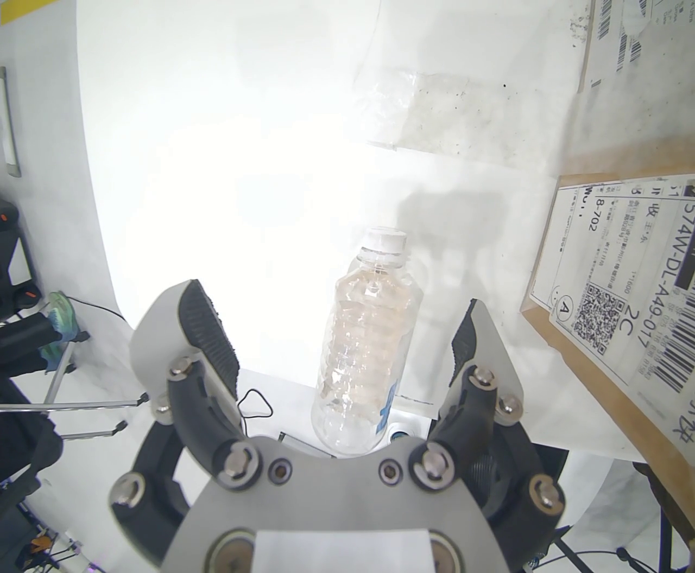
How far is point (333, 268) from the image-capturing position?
222 millimetres

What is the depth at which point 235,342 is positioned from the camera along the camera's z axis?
279 millimetres

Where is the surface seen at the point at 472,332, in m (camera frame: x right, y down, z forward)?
(0.060, 0.020, 0.116)

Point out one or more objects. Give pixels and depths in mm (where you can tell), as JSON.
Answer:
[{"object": "clear ridged bottle", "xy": [368, 348]}, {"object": "white table", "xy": [218, 163], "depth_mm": 213}, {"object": "white cap", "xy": [385, 238], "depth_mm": 161}]

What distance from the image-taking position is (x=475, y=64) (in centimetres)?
15.1

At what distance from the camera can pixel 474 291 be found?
0.199 m

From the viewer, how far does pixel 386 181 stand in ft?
0.616

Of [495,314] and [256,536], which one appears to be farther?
[495,314]

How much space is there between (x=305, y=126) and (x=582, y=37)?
0.181 m

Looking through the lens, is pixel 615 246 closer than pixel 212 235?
Yes

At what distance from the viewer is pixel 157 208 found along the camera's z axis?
0.798ft

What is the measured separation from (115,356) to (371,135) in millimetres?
1735

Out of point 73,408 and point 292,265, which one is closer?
point 292,265

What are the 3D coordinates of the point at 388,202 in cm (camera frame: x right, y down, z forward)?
(3.7, -6.5, 19.2)

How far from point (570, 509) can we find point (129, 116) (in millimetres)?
1150

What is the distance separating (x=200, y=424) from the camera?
68 mm

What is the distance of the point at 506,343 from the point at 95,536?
4.095 m

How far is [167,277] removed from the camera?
0.270 m
